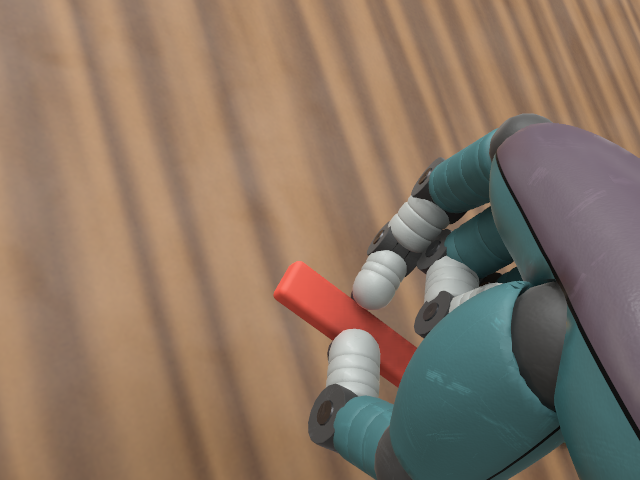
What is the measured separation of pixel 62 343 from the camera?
0.211m

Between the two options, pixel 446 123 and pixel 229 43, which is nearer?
pixel 229 43

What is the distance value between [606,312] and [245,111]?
231 mm

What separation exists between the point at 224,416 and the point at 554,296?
17.2 centimetres

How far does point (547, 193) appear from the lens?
10.7 cm

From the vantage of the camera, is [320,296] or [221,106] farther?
[221,106]

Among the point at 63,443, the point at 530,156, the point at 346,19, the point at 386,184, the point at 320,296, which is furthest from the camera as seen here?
the point at 346,19

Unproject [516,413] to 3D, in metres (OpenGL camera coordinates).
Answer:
(0.033, -0.029, -0.094)

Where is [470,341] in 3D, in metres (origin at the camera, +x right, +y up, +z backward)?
(0.026, -0.018, -0.099)

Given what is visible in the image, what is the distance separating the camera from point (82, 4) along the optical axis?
0.848ft

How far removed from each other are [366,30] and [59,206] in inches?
8.52

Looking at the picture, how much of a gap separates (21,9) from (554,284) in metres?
0.246

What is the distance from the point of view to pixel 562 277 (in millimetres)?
94

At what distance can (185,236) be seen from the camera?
249 millimetres

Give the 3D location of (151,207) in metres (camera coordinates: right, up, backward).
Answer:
(-0.073, 0.014, -0.245)

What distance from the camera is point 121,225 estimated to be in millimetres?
236

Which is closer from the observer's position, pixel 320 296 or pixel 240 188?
pixel 320 296

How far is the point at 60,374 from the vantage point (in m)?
0.208

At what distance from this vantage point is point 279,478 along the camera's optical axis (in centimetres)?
23.7

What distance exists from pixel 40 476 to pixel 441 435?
0.513ft

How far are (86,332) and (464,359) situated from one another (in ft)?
0.541

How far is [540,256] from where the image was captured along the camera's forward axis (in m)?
0.101

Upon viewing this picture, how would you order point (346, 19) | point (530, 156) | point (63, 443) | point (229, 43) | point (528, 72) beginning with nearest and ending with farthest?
point (530, 156) → point (63, 443) → point (229, 43) → point (346, 19) → point (528, 72)
